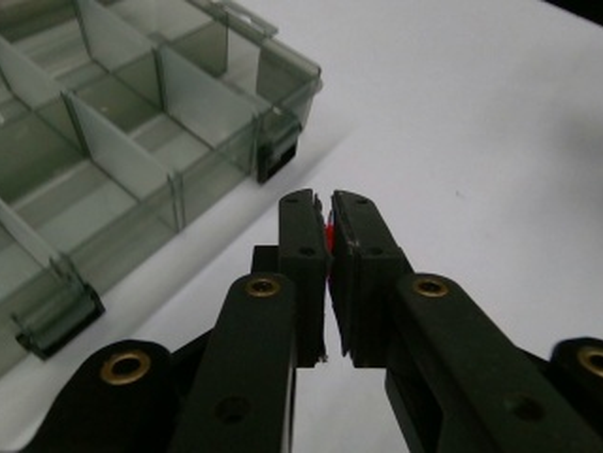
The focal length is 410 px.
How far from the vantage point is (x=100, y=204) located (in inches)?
7.40

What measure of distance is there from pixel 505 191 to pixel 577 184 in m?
0.06

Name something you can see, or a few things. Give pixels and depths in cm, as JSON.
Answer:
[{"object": "box", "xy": [40, 170], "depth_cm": 18.1}]

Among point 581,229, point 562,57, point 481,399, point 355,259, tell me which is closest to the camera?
point 481,399

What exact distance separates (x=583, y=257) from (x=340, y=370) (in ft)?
0.51

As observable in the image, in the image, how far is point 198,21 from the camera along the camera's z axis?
232 mm

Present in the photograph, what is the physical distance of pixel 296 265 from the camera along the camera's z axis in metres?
0.08

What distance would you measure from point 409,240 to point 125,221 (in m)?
0.13

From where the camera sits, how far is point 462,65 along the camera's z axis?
1.000 feet

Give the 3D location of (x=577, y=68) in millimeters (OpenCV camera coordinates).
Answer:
(224, -128, 331)

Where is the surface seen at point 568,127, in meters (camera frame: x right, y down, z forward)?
(0.185, -0.069, 0.284)

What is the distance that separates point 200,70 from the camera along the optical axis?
0.599ft

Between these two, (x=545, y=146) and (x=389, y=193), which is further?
(x=545, y=146)

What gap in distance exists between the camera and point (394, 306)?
0.07m

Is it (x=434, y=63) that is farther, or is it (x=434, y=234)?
(x=434, y=63)

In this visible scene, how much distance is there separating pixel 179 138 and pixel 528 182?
0.673 ft

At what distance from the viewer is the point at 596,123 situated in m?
0.29

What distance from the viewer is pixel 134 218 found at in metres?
0.14
